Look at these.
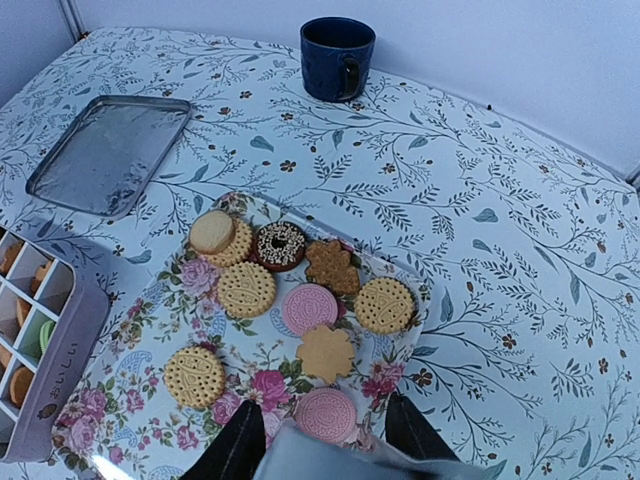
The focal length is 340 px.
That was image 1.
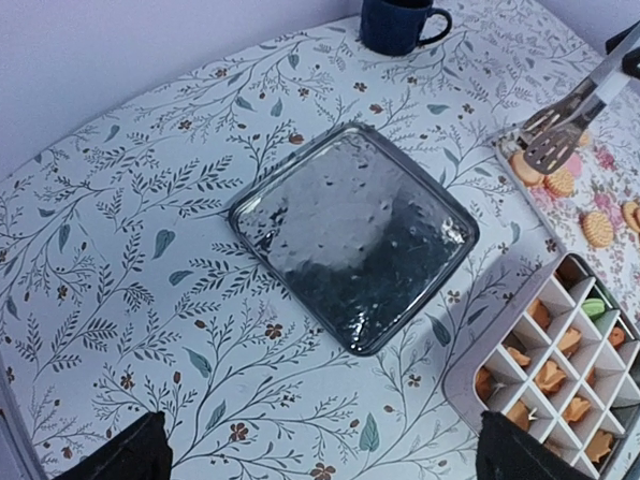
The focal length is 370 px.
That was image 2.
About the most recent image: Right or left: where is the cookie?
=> right
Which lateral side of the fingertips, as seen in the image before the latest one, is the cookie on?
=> left
